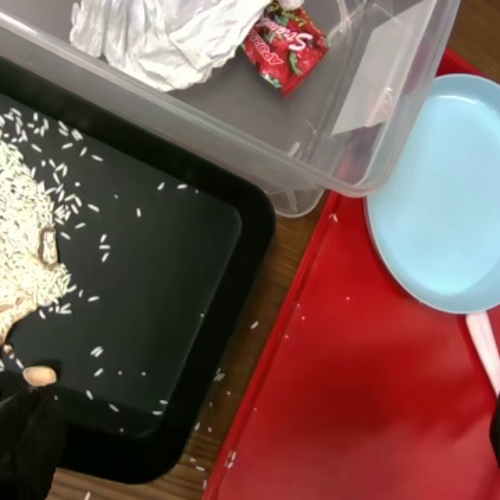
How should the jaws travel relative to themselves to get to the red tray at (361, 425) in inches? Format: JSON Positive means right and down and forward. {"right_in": 2.6, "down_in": 7.9, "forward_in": 7.2}
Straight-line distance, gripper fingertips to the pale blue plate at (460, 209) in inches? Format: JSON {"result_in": 12.6}
